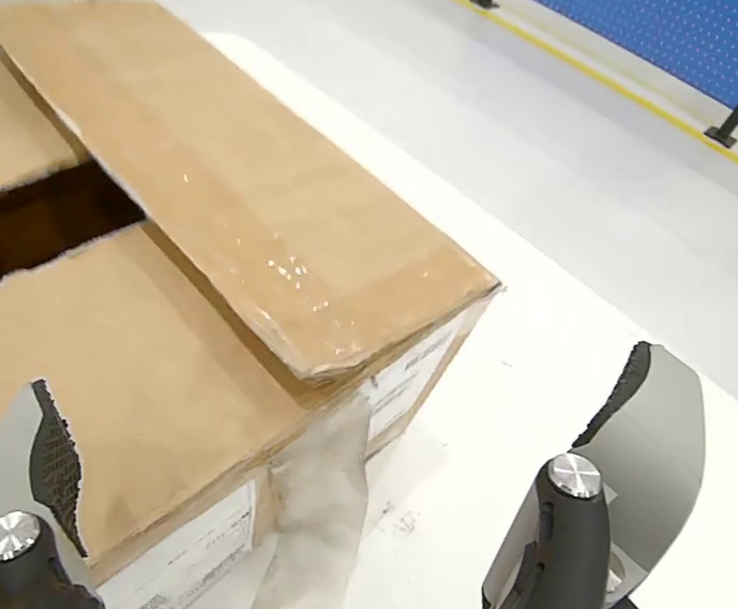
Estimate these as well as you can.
Query: Say the depth of the spot at <708, 46>.
Options: 8 ft | 5 ft | 13 ft
Result: 8 ft
Query: the spot at <419, 26> or the spot at <621, 161> nearer to camera
Options: the spot at <621, 161> | the spot at <419, 26>
Result: the spot at <621, 161>
Query: How far are the spot at <235, 57> and the spot at <732, 257> from each other?
Options: 11 ft | 6 ft | 18 ft
Result: 6 ft
